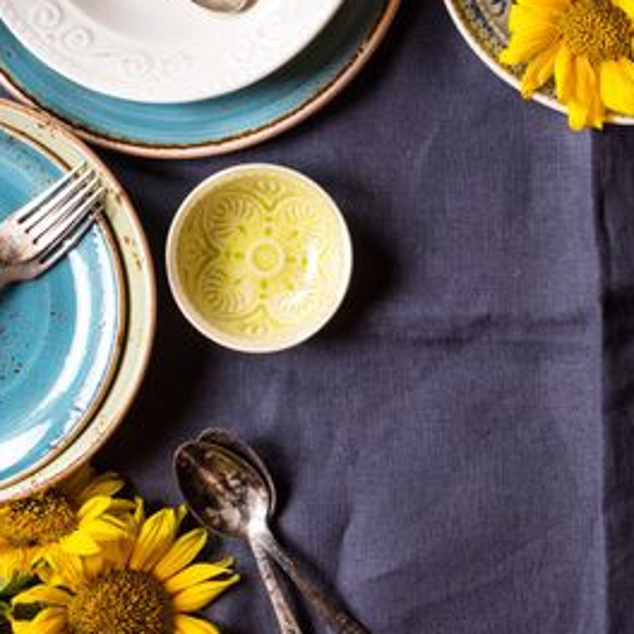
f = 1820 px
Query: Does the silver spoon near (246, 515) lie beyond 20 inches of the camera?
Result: Yes.
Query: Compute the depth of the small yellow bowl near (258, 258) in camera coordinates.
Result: 42.4 inches.
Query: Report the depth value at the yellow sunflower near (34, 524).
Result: 41.2 inches.
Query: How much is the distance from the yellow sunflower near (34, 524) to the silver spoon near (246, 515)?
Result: 4.7 inches.
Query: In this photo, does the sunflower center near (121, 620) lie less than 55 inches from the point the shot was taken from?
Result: Yes.
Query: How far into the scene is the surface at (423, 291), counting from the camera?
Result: 42.4 inches.
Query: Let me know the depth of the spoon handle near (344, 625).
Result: 42.2 inches.
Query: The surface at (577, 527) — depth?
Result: 42.7 inches.
